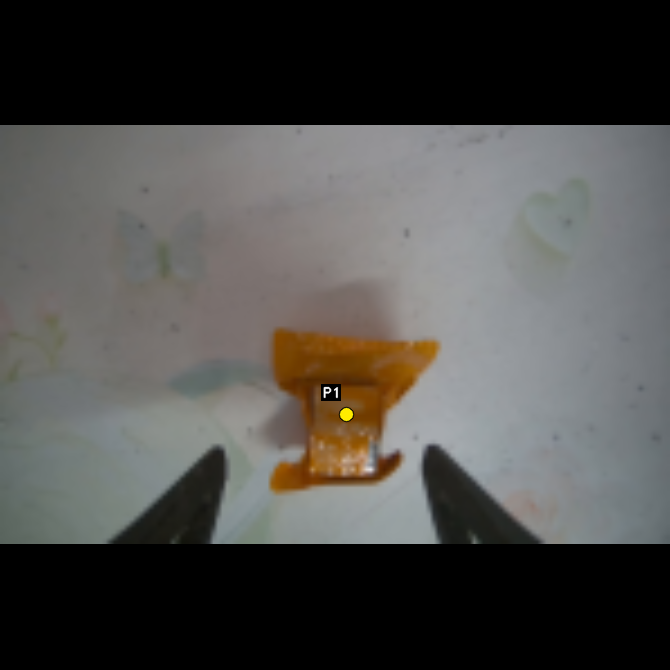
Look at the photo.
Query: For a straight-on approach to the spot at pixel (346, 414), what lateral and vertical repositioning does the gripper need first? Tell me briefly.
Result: Translate 0.008 m to the right and 0.010 m up.
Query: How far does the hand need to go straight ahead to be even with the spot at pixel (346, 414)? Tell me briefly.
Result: 0.013 m or so.
